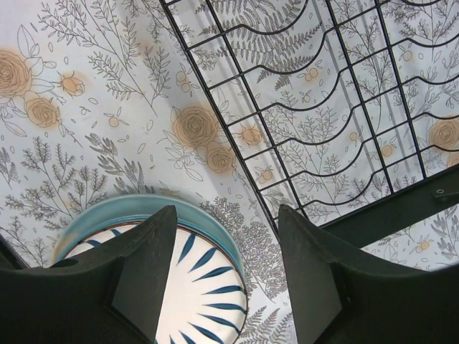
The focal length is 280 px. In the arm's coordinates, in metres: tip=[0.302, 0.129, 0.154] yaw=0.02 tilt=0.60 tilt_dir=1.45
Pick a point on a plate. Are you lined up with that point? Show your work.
Plate: pixel (208, 287)
Going straight down, the gripper lands at: (216, 155)
Offset right in the image ≈ -0.012 m
Offset up in the image ≈ -0.138 m
Image right, in the arm's axes = (cos(yaw), sin(yaw)) = (cos(0.02), sin(0.02)) = (1.000, 0.020)
Image up, in the arm's axes = (-sin(yaw), cos(yaw)) = (-0.020, 1.000)
Move = offset right * image right + offset up * image up = -0.012 * (1.000, 0.020) + (-0.138) * (-0.020, 1.000) = (-0.009, -0.138) m
Goal = tip + move = (0.302, 0.129) + (-0.009, -0.138) = (0.293, -0.009) m
Length of the move = sqrt((-0.009)^2 + (-0.138)^2) = 0.138 m
Lined up (within 0.02 m)? 0.138 >= 0.02, so no
